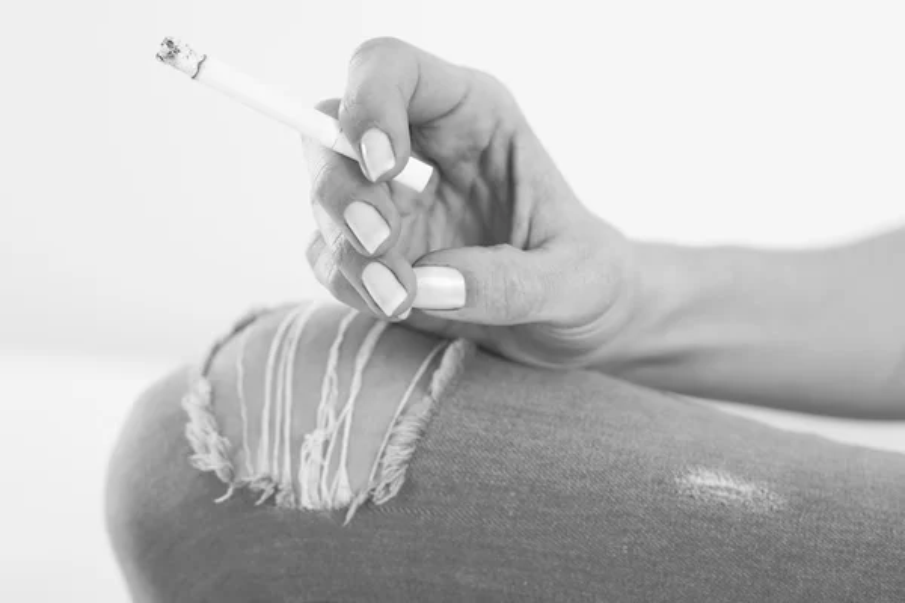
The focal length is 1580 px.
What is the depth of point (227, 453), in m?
0.48
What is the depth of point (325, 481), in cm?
46.7
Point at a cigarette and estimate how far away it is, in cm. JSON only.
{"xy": [275, 104], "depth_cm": 42.7}
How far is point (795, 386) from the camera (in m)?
0.58
